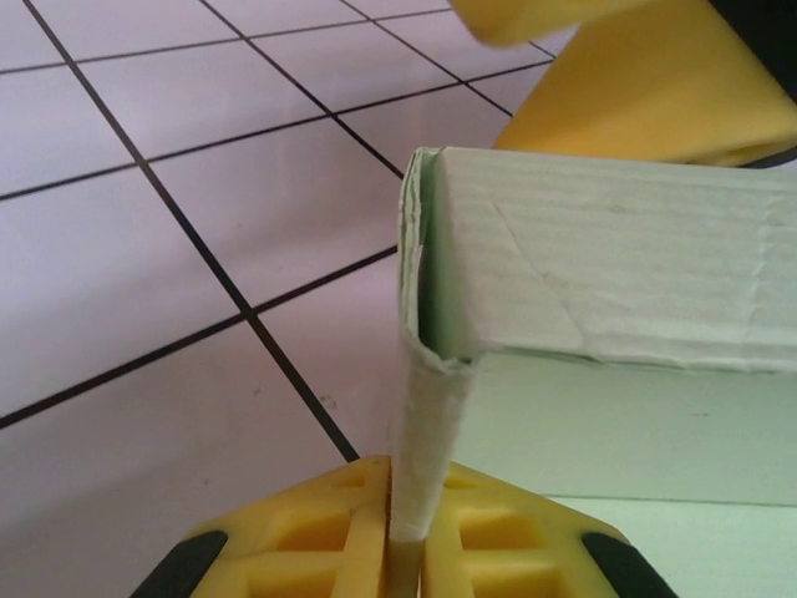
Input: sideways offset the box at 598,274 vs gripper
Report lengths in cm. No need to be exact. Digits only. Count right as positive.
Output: +2
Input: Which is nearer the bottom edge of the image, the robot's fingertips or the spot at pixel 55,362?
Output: the robot's fingertips
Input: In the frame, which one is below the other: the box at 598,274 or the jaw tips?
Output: the jaw tips
